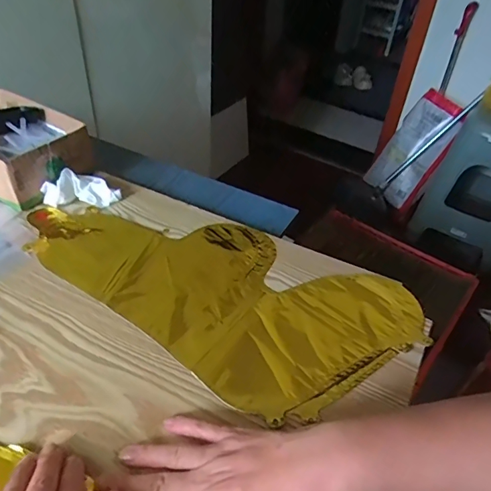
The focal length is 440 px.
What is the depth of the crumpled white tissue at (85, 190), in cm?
56.5
